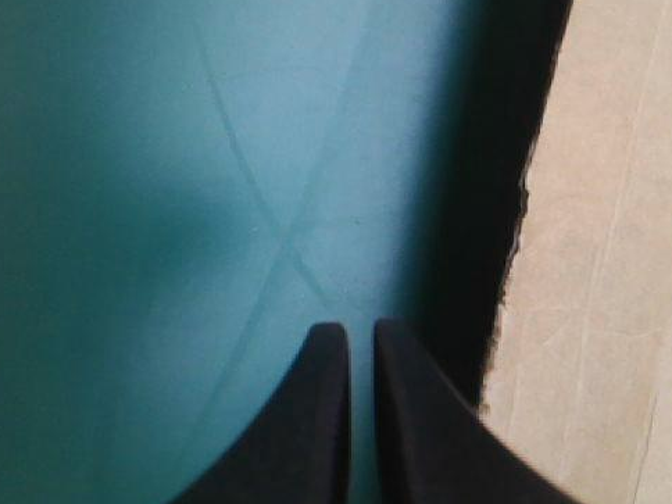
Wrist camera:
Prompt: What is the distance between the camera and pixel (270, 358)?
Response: It's 8.5 in away.

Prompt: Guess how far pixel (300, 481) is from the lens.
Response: 2.9 in, roughly.

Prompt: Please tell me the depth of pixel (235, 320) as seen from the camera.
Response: Roughly 8.2 in.

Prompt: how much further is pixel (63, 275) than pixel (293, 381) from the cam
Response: Approximately 3.7 in.

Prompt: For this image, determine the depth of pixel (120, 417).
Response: The camera is 8.0 in from pixel (120, 417).

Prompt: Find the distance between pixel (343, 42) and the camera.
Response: Somewhere near 8.0 in.

